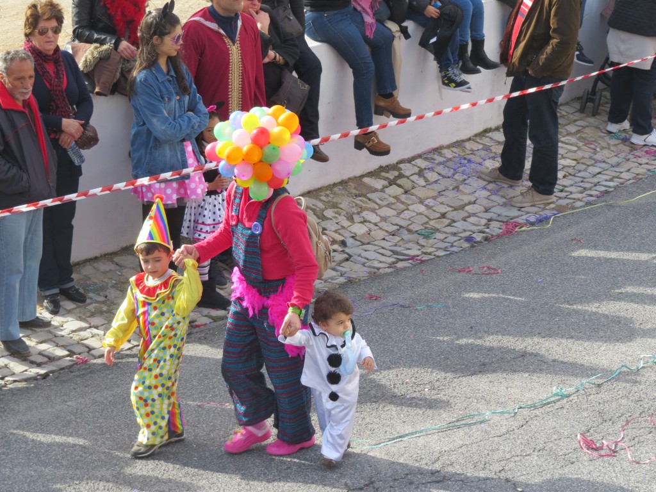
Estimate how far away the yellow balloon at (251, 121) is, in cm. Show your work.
Edges: (242, 127), (257, 116)
Actual size ≈ 9.2 cm
Apparent size = √((257 - 242)² + (127 - 116)²) = 19 px
Focal length ≈ 1710 px
Distance from the camera = focal length · actual size / apparent size = 1710 · 9.2 / 19 = 828.0 cm
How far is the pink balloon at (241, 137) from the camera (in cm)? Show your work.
Edges: (242, 128), (242, 148)
Actual size ≈ 10.0 cm
Apparent size = 148 - 128 = 20 px
Distance from the camera = focal length · actual size / apparent size = 1710 · 10.0 / 20 = 855.0 cm
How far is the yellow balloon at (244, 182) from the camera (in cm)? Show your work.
Edges: (235, 181), (254, 179)
Actual size ≈ 9.7 cm
Apparent size = √((254 - 235)² + (181 - 179)²) = 19 px
Distance from the camera = focal length · actual size / apparent size = 1710 · 9.7 / 19 = 873.0 cm
